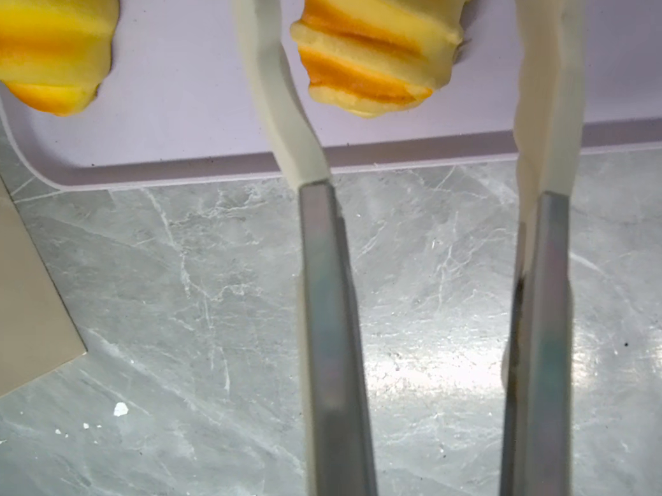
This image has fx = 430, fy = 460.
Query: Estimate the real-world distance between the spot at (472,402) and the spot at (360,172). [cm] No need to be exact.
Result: 12 cm
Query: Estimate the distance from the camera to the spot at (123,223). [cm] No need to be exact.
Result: 28 cm
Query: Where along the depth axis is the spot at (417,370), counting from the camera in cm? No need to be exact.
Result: 22 cm
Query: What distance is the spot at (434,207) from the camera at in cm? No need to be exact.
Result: 20 cm
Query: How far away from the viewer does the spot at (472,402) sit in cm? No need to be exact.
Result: 21 cm
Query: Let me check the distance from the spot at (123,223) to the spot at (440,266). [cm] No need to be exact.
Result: 18 cm
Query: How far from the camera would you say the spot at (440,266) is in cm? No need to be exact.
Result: 20 cm
